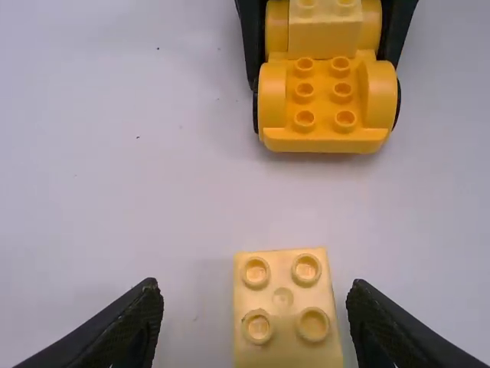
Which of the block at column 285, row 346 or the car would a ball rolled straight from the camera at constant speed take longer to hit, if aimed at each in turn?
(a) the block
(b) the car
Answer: b
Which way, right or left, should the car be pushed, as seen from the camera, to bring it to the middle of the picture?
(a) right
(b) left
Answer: b
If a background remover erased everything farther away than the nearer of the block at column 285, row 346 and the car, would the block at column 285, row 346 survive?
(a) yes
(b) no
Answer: a
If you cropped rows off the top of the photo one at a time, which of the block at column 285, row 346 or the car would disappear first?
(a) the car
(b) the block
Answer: a
